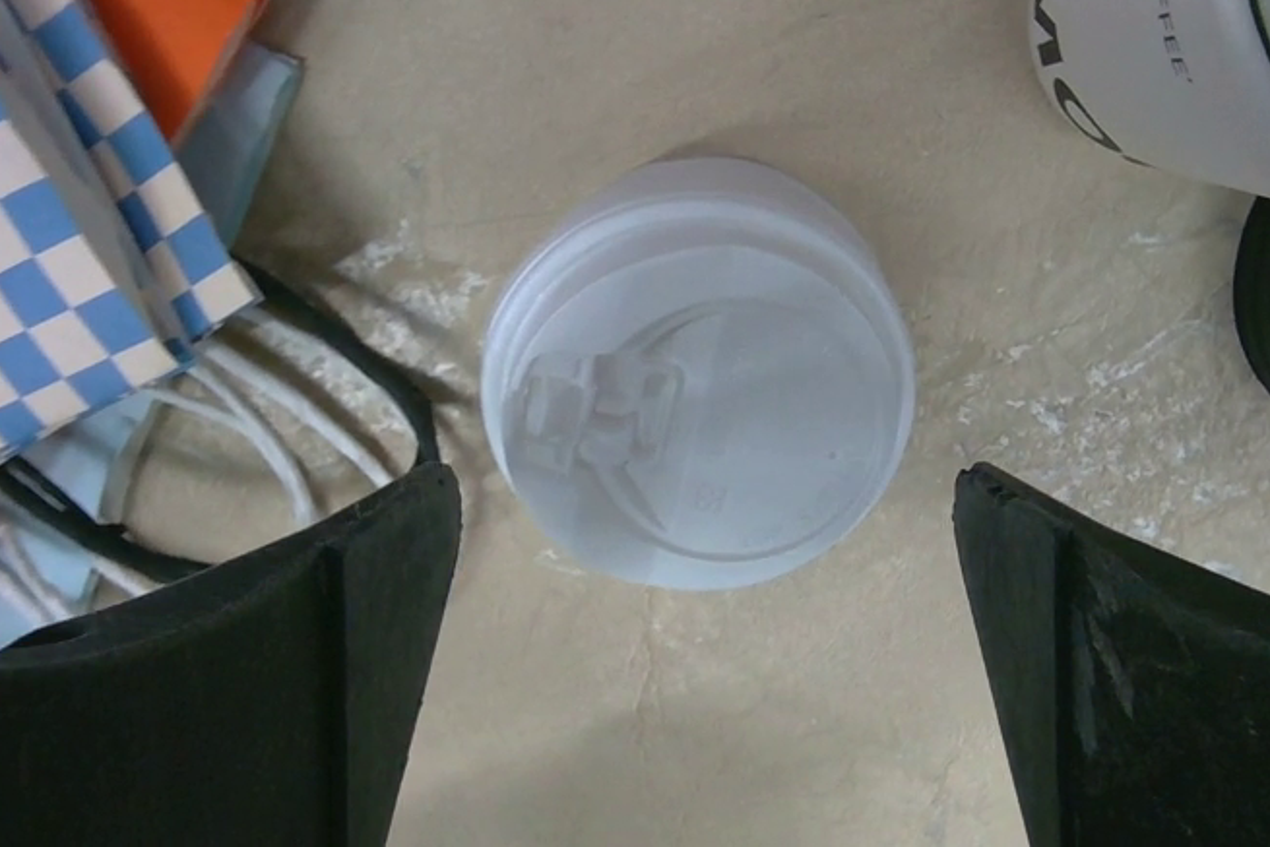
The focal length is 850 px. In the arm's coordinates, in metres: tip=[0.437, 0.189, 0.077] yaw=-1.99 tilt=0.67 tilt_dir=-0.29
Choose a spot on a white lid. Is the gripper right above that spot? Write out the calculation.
White lid: pixel (697, 402)
Where the gripper would land: (717, 447)
Gap right in the image ≈ -0.004 m
Gap up in the image ≈ 0.010 m
Image right, in the arm's axes = (cos(yaw), sin(yaw)) = (cos(-1.99), sin(-1.99)) = (-0.407, -0.913)
Image up, in the arm's axes = (-sin(yaw), cos(yaw)) = (0.913, -0.407)
Move = gap right · image right + gap up · image up = -0.004 · (-0.407, -0.913) + 0.010 · (0.913, -0.407) = (0.011, 0.000) m
Goal = tip + move = (0.437, 0.189) + (0.011, 0.000) = (0.448, 0.189) m
Length of the move = √(0.011² + 0.000²) = 0.011 m
Lined up (within 0.02 m)? 0.011 < 0.02, so yes
